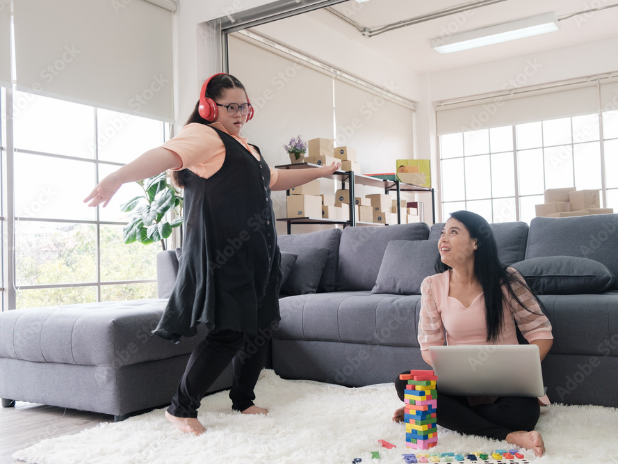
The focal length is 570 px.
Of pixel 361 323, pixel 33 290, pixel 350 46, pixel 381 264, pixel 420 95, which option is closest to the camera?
pixel 361 323

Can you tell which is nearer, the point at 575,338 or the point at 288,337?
the point at 575,338

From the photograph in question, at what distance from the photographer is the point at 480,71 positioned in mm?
7396

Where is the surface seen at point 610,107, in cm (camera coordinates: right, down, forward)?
(354, -146, 668)

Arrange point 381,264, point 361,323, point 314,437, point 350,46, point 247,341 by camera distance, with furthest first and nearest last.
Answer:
point 350,46 > point 381,264 > point 361,323 > point 247,341 > point 314,437

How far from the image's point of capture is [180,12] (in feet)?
15.3

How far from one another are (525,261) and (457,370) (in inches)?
35.9

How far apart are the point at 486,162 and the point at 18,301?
5.93 m

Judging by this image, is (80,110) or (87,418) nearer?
(87,418)

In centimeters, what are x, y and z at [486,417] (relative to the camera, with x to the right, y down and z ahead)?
(58, 60, 185)

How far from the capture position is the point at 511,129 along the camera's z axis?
744 cm

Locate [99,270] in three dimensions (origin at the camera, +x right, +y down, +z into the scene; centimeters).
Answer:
(-153, 28, 417)

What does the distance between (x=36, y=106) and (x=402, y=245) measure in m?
2.59

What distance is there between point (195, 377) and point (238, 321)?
28 cm

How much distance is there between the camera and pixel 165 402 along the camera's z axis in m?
2.46

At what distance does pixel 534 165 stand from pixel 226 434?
6.40 metres

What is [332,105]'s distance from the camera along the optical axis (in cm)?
624

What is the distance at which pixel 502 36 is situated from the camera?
6240 millimetres

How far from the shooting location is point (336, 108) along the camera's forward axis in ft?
20.7

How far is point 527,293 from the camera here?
2031 mm

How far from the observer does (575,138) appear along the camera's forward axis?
22.8 ft

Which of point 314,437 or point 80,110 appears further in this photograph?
point 80,110

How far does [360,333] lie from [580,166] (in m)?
5.42
